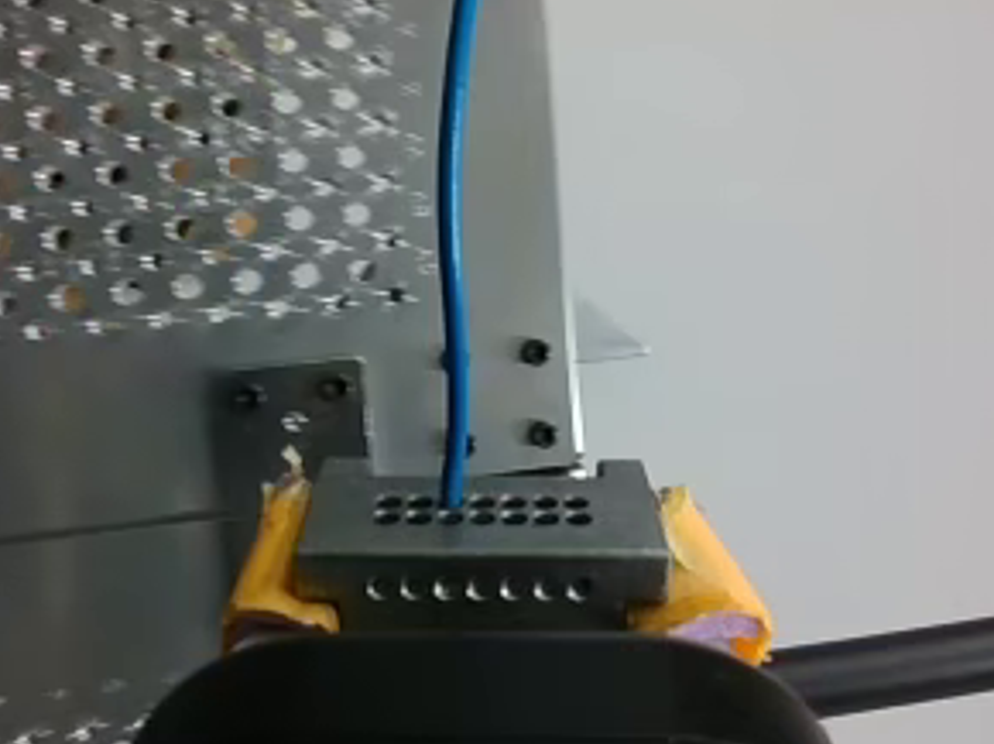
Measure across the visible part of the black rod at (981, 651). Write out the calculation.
Physical span ≈ 2.7 cm
Edge pixels: (977, 621), (988, 689)
Span in the image = sqrt((988 - 977)^2 + (689 - 621)^2) = 69 px
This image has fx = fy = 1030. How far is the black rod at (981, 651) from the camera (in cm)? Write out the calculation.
Distance from the camera = focal length * physical span / span in the image = 1030 * 2.7 / 69 = 40.3 cm
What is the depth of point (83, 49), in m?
0.346
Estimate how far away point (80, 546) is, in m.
0.356
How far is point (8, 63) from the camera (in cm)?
34.4
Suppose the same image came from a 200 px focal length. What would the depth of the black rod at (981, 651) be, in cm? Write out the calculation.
Distance from the camera = focal length * physical span / span in the image = 200 * 2.7 / 69 = 7.8 cm
